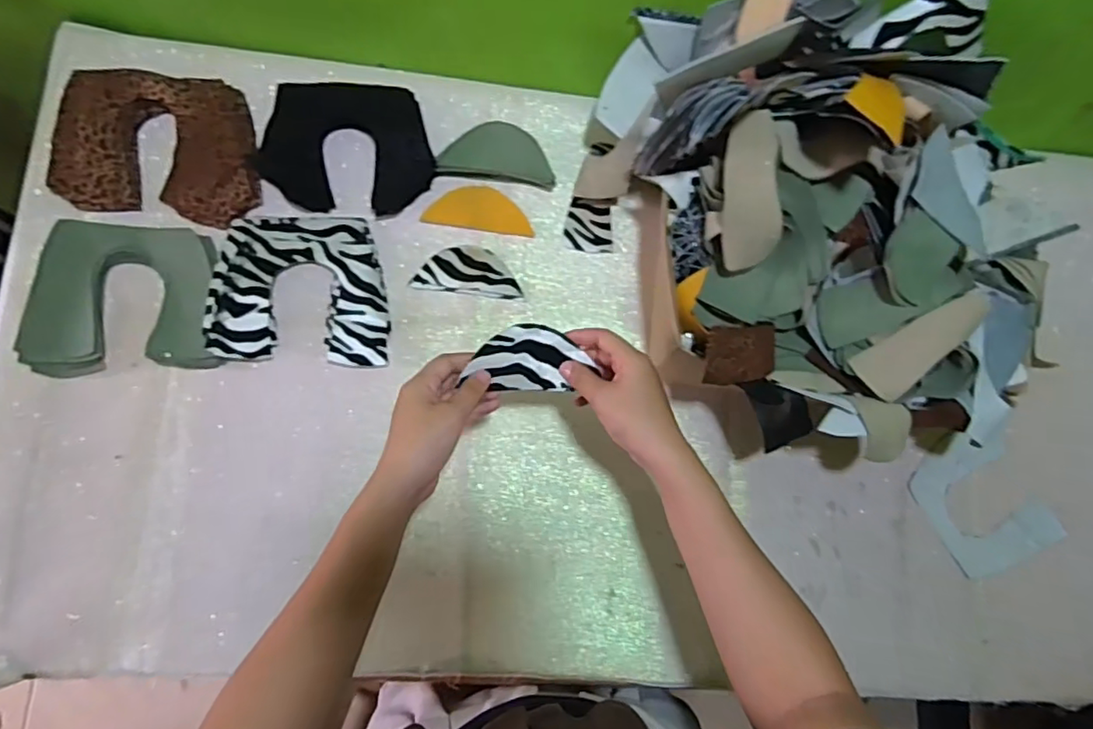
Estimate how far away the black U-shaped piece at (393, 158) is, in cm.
59.5
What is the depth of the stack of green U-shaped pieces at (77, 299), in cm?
54.6
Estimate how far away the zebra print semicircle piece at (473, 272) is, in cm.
60.4
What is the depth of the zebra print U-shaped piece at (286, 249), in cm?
56.9
